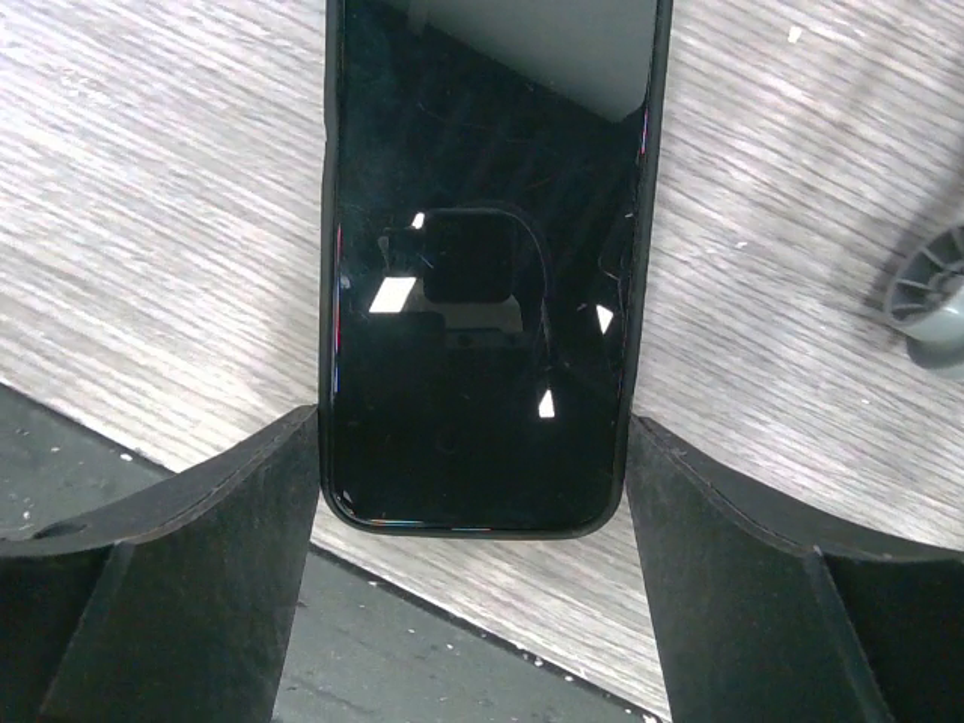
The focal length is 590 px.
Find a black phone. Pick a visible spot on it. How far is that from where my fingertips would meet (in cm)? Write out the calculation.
Where the fingertips would meet: at (473, 432), depth ≈ 14.9 cm
Black phone: at (490, 164), depth ≈ 14.2 cm
Ahead = object depth - fingertip depth = 14.2 - 14.9 = -0.7 cm
Right of the fingertips ≈ 0.4 cm
Down from the fingertips ≈ -6.5 cm
Straight-line distance = sqrt(ahead^2 + right^2 + down^2) = sqrt((-0.7)^2 + 0.4^2 + (-6.5)^2) = 6.5 cm
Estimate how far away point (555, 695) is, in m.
0.167
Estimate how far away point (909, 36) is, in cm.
13.7
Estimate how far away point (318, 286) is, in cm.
15.3
